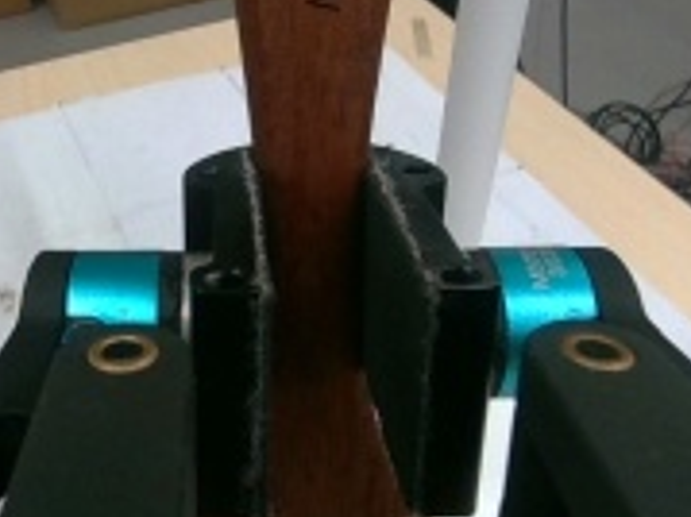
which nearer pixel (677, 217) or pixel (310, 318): pixel (310, 318)
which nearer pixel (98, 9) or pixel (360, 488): pixel (360, 488)
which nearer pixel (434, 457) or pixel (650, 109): pixel (434, 457)
